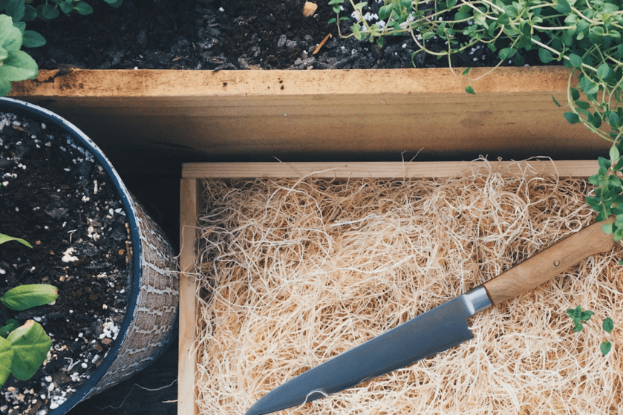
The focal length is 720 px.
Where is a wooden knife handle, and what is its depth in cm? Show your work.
Position in the image: (549, 263)
Opposite edges: (487, 295), (607, 233)
Size in the image = √((607 - 487)² + (295 - 233)²) = 135 px
True size ≈ 9.2 cm
Distance from the camera = focal length × true size / size in the image = 720 × 9.2 / 135 = 49.1 cm
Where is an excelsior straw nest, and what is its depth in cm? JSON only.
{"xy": [392, 276], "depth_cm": 50.9}
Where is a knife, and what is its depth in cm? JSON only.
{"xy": [433, 325], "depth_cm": 49.3}
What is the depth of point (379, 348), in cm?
49.3
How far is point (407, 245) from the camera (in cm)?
51.4
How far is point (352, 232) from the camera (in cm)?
52.0
